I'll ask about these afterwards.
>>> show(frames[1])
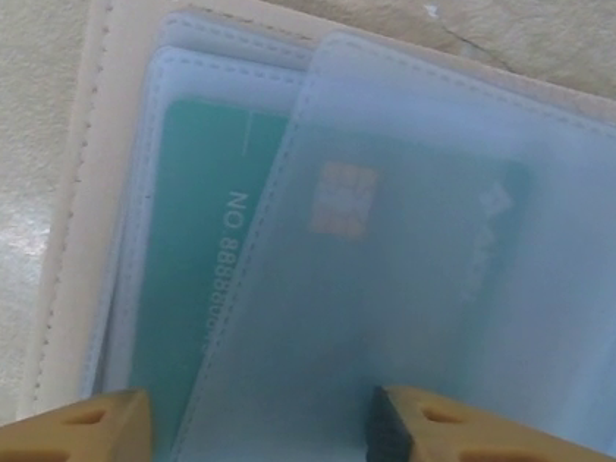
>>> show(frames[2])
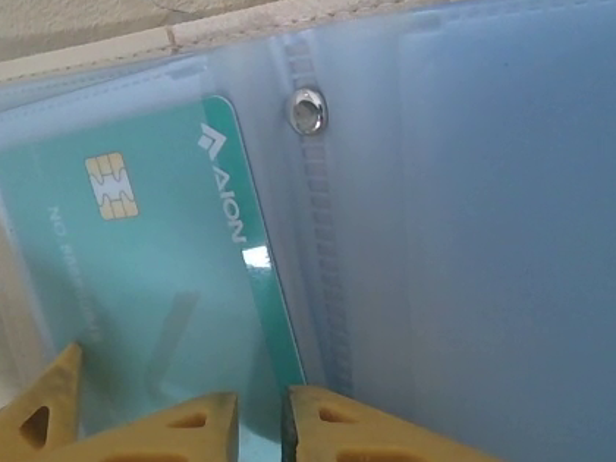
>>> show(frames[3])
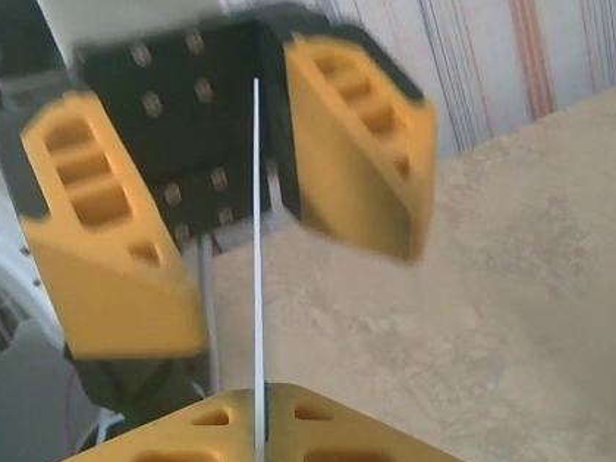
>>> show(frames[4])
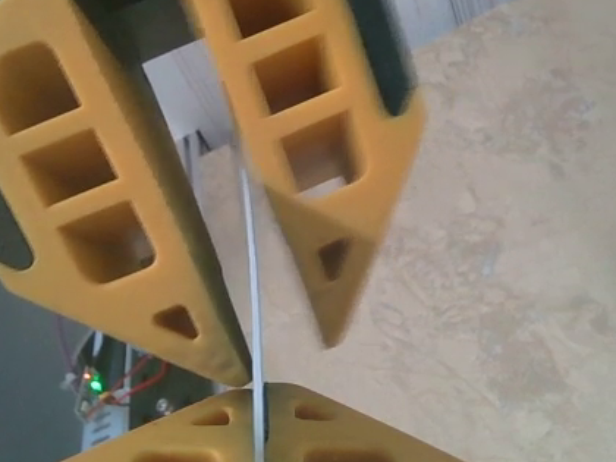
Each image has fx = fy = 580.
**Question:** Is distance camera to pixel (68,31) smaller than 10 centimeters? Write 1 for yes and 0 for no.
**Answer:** 1

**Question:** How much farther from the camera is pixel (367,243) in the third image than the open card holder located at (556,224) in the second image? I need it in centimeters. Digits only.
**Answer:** 7.3

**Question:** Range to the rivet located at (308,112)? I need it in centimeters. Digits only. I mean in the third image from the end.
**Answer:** 8.4

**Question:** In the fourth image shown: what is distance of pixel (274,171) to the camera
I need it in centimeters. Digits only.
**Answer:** 8.1

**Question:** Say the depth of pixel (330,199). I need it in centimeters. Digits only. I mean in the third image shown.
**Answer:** 15.7

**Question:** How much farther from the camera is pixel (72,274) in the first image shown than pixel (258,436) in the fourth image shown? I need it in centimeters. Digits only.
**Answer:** 3.4

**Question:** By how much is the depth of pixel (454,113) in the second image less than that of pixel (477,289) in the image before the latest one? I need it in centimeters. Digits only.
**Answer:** 45.3

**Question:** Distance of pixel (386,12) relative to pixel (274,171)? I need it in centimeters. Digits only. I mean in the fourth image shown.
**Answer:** 2.7

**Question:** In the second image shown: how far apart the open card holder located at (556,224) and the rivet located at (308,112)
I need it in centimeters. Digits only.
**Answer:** 3.6

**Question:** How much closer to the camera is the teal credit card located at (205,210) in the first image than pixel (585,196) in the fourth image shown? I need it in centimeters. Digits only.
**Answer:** 34.1

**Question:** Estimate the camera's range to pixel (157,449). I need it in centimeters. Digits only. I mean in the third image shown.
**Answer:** 7.2

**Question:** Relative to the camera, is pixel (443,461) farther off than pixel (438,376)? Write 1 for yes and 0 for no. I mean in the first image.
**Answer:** 0

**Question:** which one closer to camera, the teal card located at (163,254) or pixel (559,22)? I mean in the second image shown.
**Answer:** pixel (559,22)

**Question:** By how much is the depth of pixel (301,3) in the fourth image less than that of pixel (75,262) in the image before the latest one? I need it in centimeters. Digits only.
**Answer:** 2.3

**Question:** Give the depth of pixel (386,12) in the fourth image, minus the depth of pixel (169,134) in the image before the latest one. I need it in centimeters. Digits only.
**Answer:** -8.8

